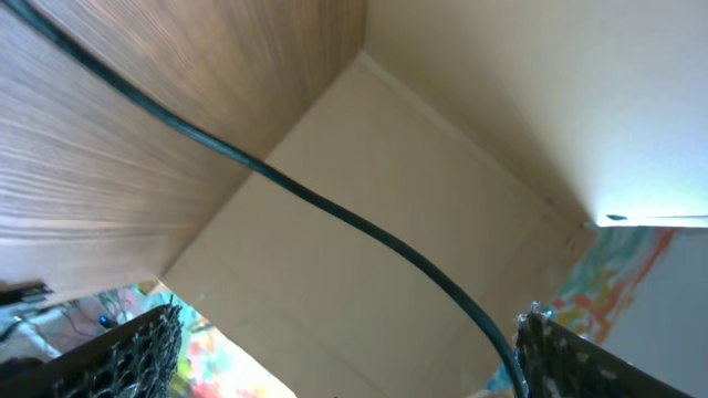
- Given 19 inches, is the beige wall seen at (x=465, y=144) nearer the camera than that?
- No
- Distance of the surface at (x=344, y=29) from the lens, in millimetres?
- The surface at (x=344, y=29) sits about 759 millimetres away.
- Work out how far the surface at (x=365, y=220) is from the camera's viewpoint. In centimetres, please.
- 90.9 centimetres or so.
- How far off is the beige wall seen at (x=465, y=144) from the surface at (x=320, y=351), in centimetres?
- Approximately 63.8 centimetres.
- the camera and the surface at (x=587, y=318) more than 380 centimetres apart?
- No
